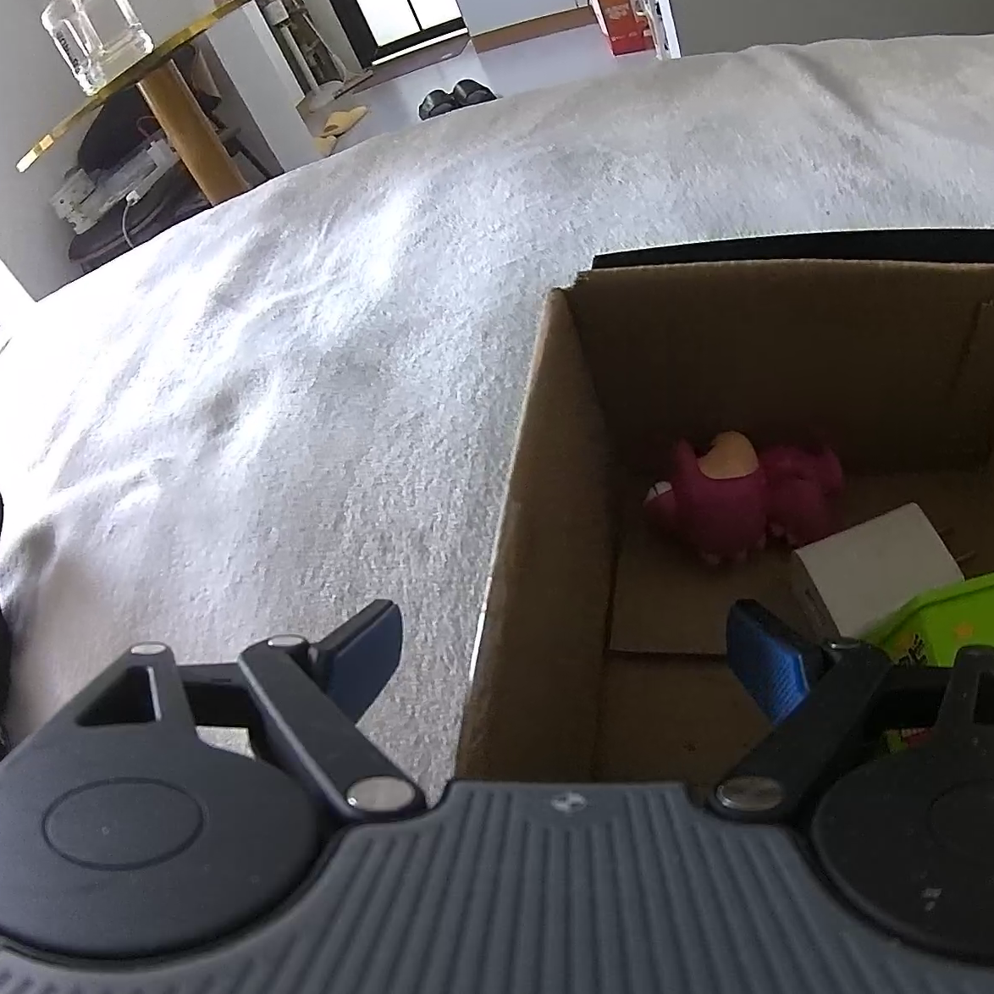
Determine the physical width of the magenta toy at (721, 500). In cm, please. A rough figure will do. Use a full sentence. The width of the magenta toy at (721, 500) is 4 cm.
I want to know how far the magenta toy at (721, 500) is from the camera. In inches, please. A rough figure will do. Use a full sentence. From where the picture was taken, the magenta toy at (721, 500) is about 7 in away.
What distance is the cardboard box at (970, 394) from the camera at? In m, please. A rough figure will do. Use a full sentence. The cardboard box at (970, 394) lies at roughly 0.17 m from the camera.
